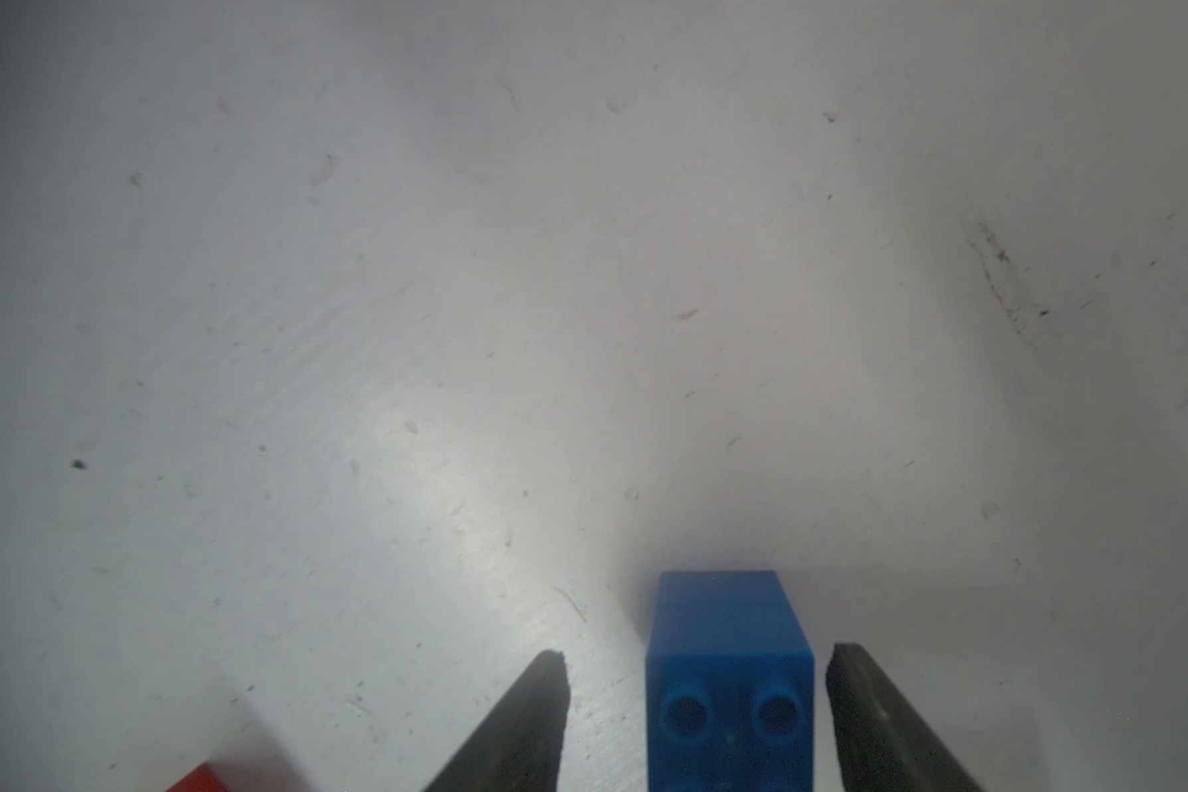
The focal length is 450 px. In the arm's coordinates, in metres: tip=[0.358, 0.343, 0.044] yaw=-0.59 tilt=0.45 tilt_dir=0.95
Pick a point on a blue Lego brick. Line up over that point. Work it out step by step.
Blue Lego brick: at (728, 685)
Spot straight below the gripper: (673, 660)
Error right in the image ≈ 0.010 m
Error up in the image ≈ 0.002 m
Image right, in the arm's axes = (cos(yaw), sin(yaw)) = (cos(-0.59), sin(-0.59)) = (0.831, -0.556)
Image up, in the arm's axes = (-sin(yaw), cos(yaw)) = (0.556, 0.831)
Move = error right × image right + error up × image up = 0.010 × (0.831, -0.556) + 0.002 × (0.556, 0.831) = (0.009, -0.004) m
Goal = tip + move = (0.358, 0.343) + (0.009, -0.004) = (0.367, 0.339) m
Length of the move = √(0.009² + (-0.004)²) = 0.010 m
Lined up before moving (within 0.02 m)? 0.010 < 0.02, so yes
